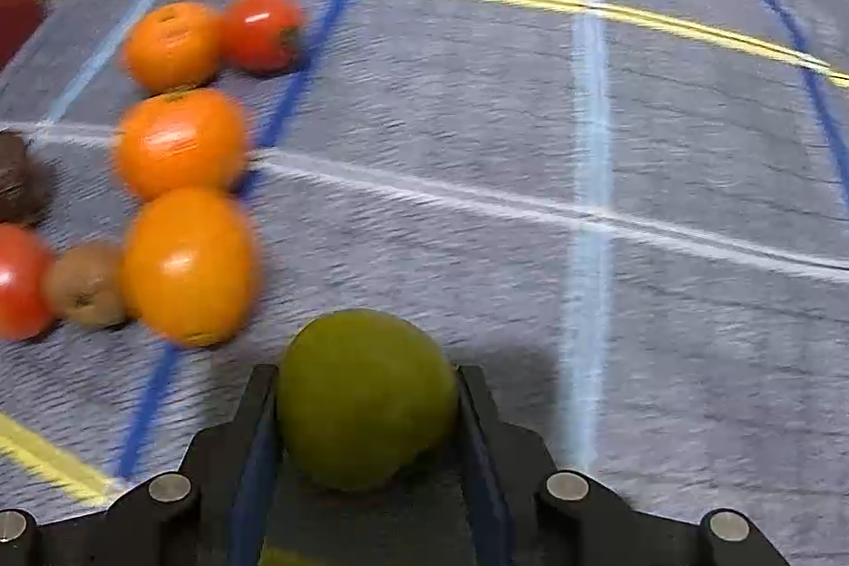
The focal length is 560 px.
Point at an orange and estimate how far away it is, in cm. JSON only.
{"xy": [190, 254], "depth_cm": 12.5}
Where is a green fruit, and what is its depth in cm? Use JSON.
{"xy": [367, 385], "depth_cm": 9.9}
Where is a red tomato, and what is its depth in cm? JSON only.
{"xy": [4, 266], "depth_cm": 13.3}
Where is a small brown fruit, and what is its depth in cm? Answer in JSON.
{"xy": [80, 287], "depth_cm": 13.2}
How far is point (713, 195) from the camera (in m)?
0.15
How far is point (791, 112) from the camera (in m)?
0.17
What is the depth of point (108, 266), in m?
0.14
